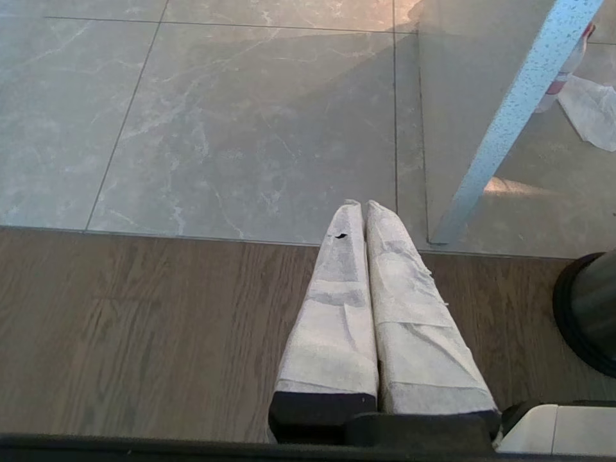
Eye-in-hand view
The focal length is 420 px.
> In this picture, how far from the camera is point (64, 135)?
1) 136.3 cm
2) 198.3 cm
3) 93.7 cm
3
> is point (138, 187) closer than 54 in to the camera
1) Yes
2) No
1
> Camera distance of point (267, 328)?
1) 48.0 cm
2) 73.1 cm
2
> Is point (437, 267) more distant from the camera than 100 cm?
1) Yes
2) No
2
